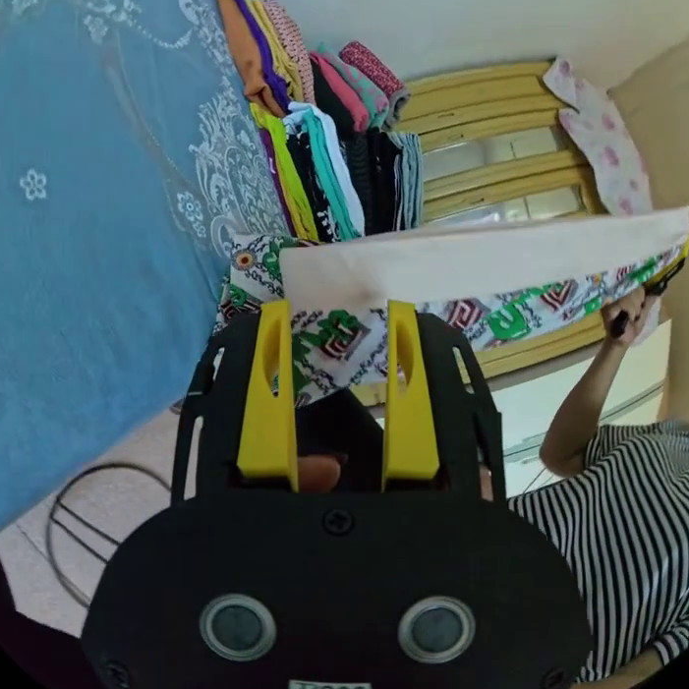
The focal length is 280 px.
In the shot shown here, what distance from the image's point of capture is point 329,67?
29.26 inches

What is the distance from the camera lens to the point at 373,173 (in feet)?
3.491

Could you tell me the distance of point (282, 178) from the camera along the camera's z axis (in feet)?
1.918

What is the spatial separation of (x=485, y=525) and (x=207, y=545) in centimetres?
5.9

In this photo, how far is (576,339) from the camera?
151.2 cm

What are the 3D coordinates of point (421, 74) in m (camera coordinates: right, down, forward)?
(0.521, -1.721, 1.192)

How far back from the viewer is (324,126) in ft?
1.773

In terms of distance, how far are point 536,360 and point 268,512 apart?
82.36 inches

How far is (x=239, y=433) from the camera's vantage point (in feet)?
0.234

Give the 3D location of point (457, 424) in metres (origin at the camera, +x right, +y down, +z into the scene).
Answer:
(0.033, 0.024, 0.076)

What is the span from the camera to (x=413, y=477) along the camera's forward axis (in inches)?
2.61

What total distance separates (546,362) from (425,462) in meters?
2.108

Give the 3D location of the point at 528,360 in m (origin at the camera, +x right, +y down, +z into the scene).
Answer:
(1.262, 0.137, 1.664)

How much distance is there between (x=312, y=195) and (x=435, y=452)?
0.723 m

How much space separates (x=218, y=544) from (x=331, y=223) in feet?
2.369

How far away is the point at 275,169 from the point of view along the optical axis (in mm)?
569

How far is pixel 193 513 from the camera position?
50 millimetres

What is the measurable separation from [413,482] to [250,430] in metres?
0.045
